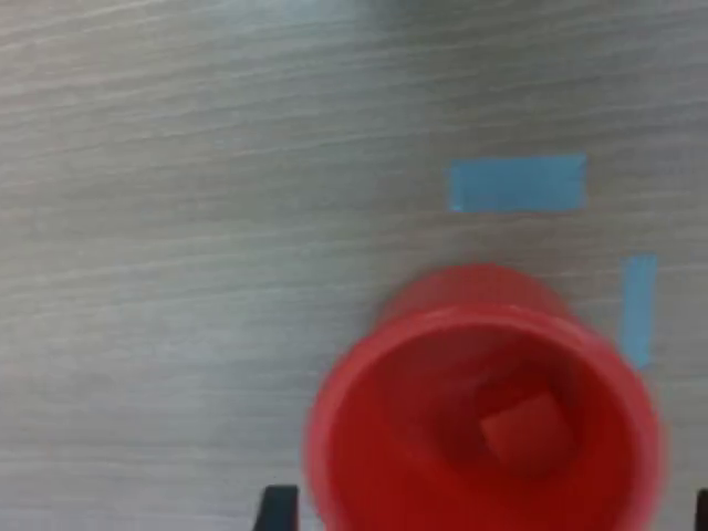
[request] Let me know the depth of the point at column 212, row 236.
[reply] about 25.4 centimetres
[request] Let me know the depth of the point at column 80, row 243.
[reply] about 26.2 centimetres
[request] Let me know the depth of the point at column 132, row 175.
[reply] about 25.1 centimetres
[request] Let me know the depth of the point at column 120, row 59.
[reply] about 24.0 centimetres
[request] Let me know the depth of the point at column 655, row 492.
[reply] about 17.8 centimetres
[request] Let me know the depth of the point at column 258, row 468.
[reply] about 27.9 centimetres
